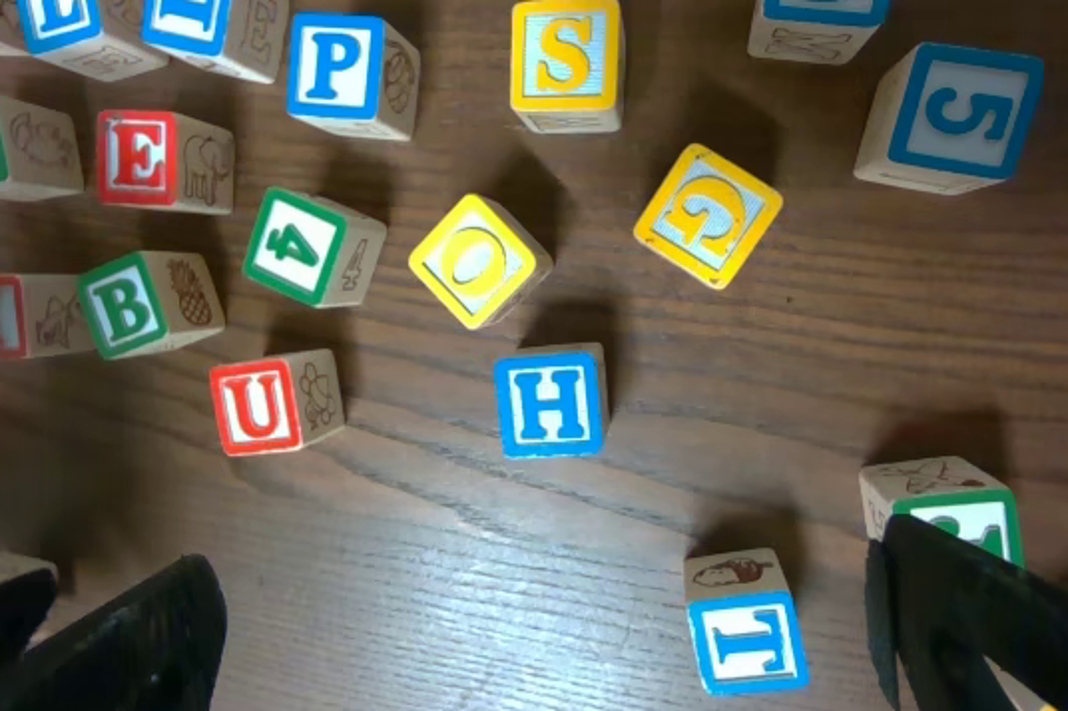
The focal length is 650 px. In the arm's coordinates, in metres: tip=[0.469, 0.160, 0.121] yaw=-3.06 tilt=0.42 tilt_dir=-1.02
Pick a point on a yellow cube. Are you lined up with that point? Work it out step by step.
Yellow cube: pixel (714, 208)
Going straight down, the gripper lands at: (594, 454)
Offset right in the picture: about 0.032 m
Offset up in the picture: about 0.070 m
Picture right, in the arm's axes = (cos(yaw), sin(yaw)) = (cos(-3.06), sin(-3.06)) = (-0.997, -0.082)
Picture up, in the arm's axes = (-sin(yaw), cos(yaw)) = (0.082, -0.997)
Move = offset right * picture right + offset up * picture up = 0.032 * (-0.997, -0.082) + 0.070 * (0.082, -0.997) = (-0.026, -0.072) m
New position = tip + move = (0.469, 0.160) + (-0.026, -0.072) = (0.443, 0.088) m
Length of the move = sqrt((-0.026)^2 + (-0.072)^2) = 0.077 m
Lined up (within 0.02 m)? 0.077 >= 0.02, so no
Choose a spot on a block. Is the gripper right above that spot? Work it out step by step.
Block: pixel (957, 96)
Going straight down, the gripper lands at: (594, 454)
Offset right in the picture: about 0.090 m
Offset up in the picture: about 0.095 m
Picture right, in the arm's axes = (cos(yaw), sin(yaw)) = (cos(-3.06), sin(-3.06)) = (-0.997, -0.082)
Picture up, in the arm's axes = (-sin(yaw), cos(yaw)) = (0.082, -0.997)
Move = offset right * picture right + offset up * picture up = 0.090 * (-0.997, -0.082) + 0.095 * (0.082, -0.997) = (-0.082, -0.102) m
New position = tip + move = (0.469, 0.160) + (-0.082, -0.102) = (0.387, 0.058) m
Length of the move = sqrt((-0.082)^2 + (-0.102)^2) = 0.131 m
Lined up (within 0.02 m)? 0.131 >= 0.02, so no
